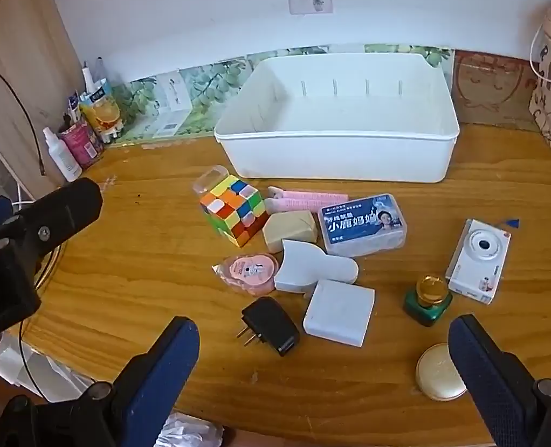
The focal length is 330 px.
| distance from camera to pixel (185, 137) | 61.2 centimeters |
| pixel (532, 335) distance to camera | 24.5 centimeters |
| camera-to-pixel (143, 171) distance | 57.2 centimeters |
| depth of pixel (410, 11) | 42.1 centimeters |
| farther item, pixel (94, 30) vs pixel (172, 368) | Pixel (94, 30) |
